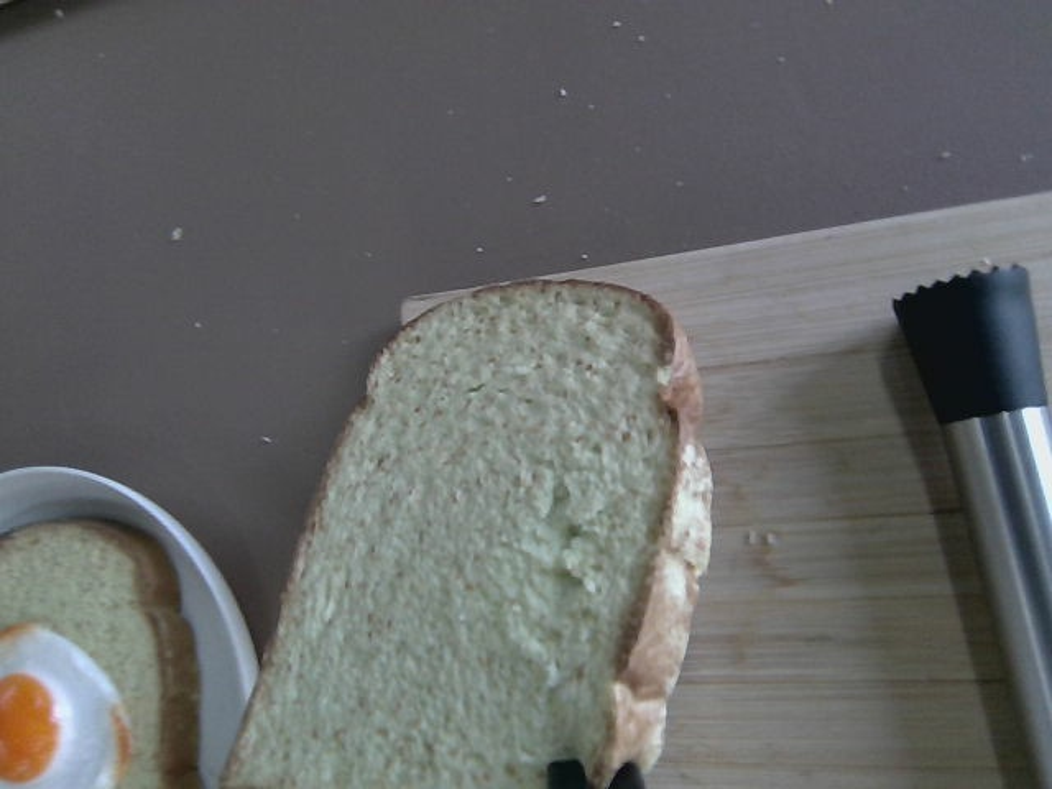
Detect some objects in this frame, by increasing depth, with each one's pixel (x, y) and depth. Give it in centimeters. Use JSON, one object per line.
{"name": "silver black muddler", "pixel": [973, 339], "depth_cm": 18.9}
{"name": "wooden cutting board", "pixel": [844, 636], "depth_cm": 21.5}
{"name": "fried egg", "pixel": [64, 722], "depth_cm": 27.4}
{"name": "white bowl", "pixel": [227, 659], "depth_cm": 28.6}

